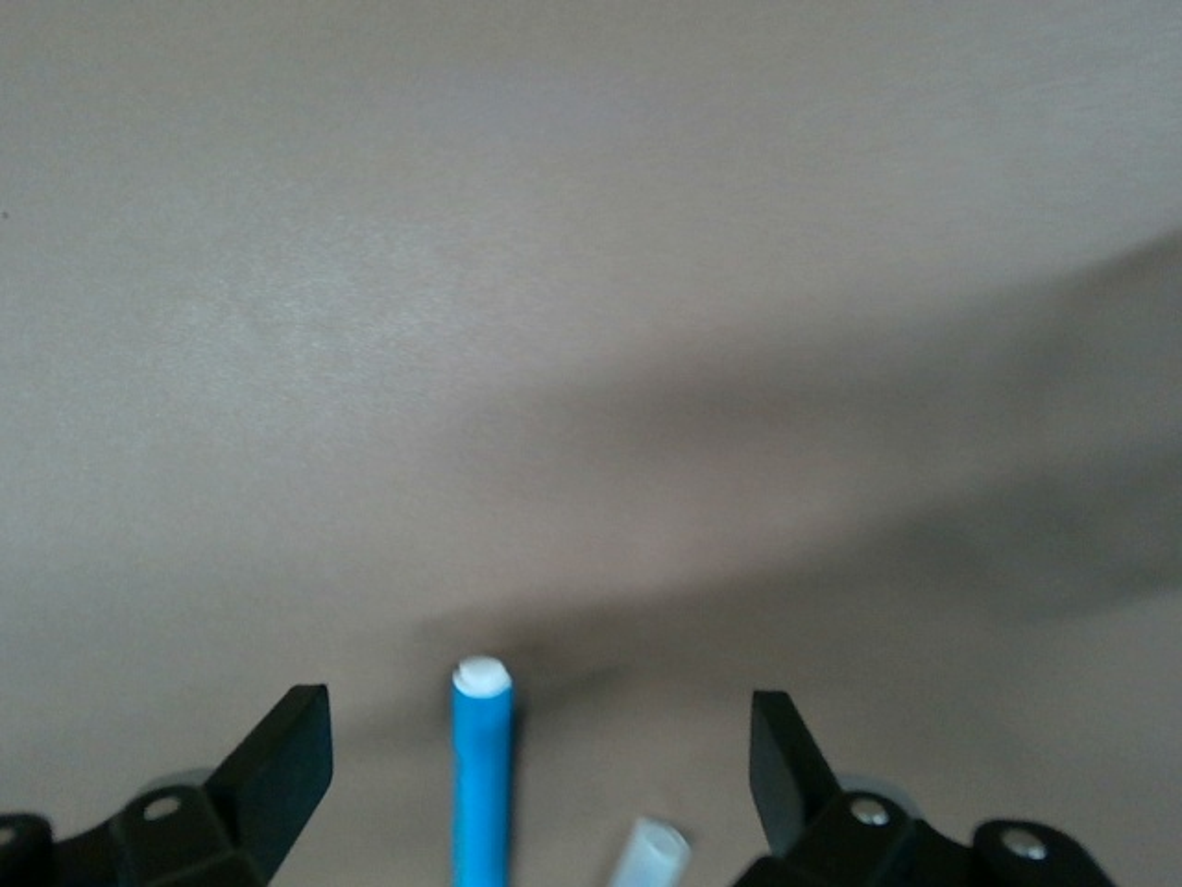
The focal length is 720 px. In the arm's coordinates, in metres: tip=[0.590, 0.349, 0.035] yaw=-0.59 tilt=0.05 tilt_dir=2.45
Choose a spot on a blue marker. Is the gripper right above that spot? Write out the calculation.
Blue marker: pixel (482, 684)
Spot straight below the gripper: (562, 643)
Error right in the picture ≈ -0.021 m
Error up in the picture ≈ -0.008 m
Picture right, in the arm's axes = (cos(yaw), sin(yaw)) = (cos(-0.59), sin(-0.59)) = (0.831, -0.556)
Picture up, in the arm's axes = (-sin(yaw), cos(yaw)) = (0.556, 0.831)
Move = error right · picture right + error up · picture up = -0.021 · (0.831, -0.556) + (-0.008) · (0.556, 0.831) = (-0.022, 0.005) m
Goal = tip + move = (0.590, 0.349) + (-0.022, 0.005) = (0.568, 0.354) m
Length of the move = √((-0.022)² + 0.005²) = 0.023 m
Lined up (within 0.02 m)? 0.023 ≥ 0.02, so no
